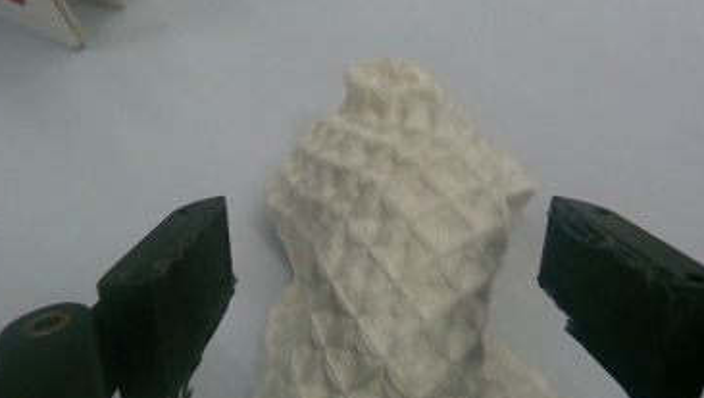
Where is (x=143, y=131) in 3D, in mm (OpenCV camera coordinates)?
(-94, -30, 187)

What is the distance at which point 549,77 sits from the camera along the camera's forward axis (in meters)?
0.220

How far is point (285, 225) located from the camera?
5.39 inches

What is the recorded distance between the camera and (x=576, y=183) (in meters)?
0.191

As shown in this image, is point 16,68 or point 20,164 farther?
point 16,68

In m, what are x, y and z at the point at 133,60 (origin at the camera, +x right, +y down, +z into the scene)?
(-0.109, -0.069, 0.206)

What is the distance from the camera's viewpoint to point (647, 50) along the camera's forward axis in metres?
0.234

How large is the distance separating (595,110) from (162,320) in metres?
0.221

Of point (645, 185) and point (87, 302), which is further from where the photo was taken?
point (645, 185)

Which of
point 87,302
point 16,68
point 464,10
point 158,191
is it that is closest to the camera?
point 87,302

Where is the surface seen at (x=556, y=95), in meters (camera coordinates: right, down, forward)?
(0.105, -0.053, 0.214)

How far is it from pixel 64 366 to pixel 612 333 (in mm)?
84

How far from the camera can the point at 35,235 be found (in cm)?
16.3

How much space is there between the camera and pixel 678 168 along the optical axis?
7.82 inches

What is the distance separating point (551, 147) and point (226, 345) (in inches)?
6.60

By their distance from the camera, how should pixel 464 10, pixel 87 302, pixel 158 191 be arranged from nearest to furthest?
pixel 87 302, pixel 158 191, pixel 464 10

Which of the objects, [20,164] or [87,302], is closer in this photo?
[87,302]

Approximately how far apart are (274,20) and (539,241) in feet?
0.572

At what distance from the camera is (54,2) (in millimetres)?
184

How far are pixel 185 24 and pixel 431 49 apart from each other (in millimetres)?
132

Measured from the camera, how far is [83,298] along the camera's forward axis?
6.05 inches

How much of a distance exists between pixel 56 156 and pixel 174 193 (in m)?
0.056

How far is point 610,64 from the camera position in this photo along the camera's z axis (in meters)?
0.227
